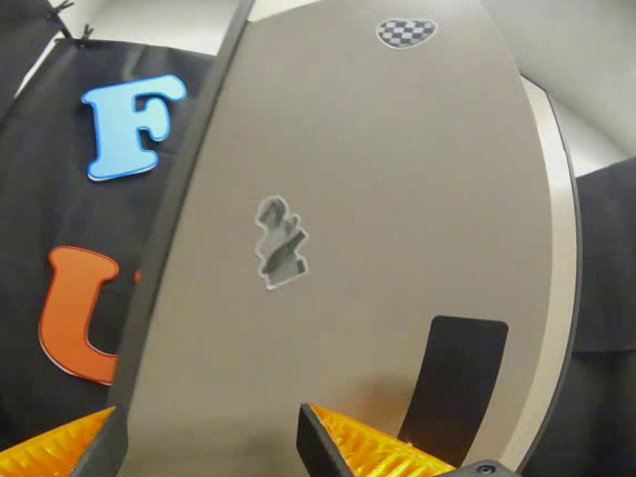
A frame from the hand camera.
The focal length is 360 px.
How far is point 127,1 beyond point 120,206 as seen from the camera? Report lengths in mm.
475 millimetres
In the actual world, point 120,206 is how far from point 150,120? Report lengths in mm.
240 millimetres
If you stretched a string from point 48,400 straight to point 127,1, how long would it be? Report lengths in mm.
1788 millimetres
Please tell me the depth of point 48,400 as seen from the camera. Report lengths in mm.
475 millimetres
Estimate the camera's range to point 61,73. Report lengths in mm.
615 millimetres
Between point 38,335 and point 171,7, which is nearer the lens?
point 38,335
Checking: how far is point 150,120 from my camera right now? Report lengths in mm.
699 millimetres
